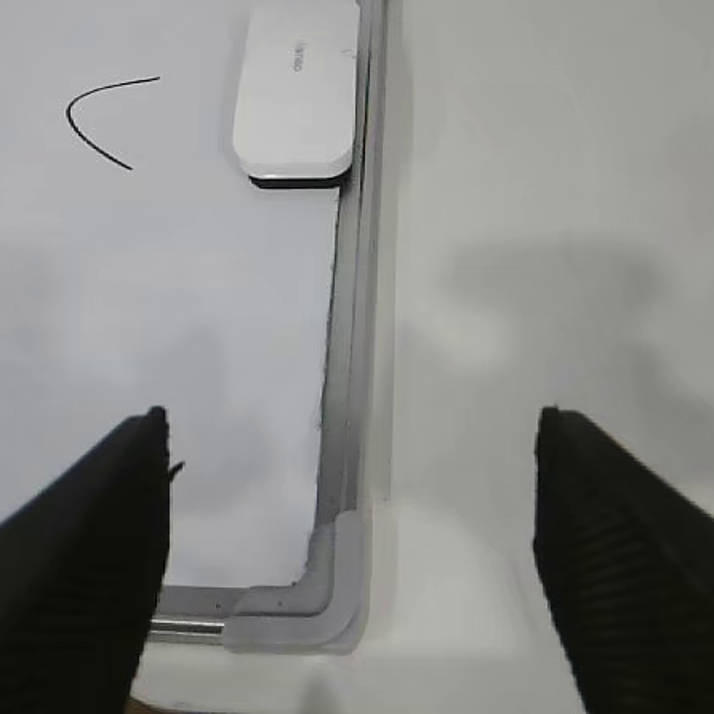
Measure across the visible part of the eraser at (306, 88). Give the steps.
True size ≈ 6.1 cm
Opposite edges: (239, 86), (355, 91)
Size in pixels = √((355 - 239)² + (91 - 86)²) = 116 px
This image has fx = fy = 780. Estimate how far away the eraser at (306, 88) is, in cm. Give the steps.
Distance = focal length · true size / size in pixels = 780 · 6.1 / 116 = 41.0 cm
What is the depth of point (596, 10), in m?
0.497
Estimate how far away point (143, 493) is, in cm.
10.4
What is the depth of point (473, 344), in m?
0.365
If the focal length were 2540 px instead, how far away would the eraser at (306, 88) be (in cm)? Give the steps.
Distance = focal length · true size / size in pixels = 2540 · 6.1 / 116 = 133.6 cm
